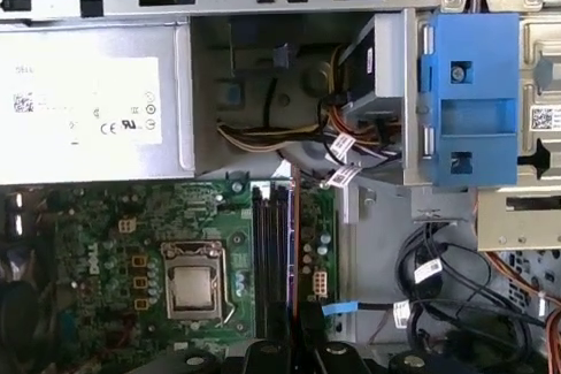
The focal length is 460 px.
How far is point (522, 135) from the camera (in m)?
0.227
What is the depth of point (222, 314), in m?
0.384
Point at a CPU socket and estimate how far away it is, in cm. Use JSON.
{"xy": [194, 264], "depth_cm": 37.7}
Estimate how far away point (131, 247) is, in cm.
38.1
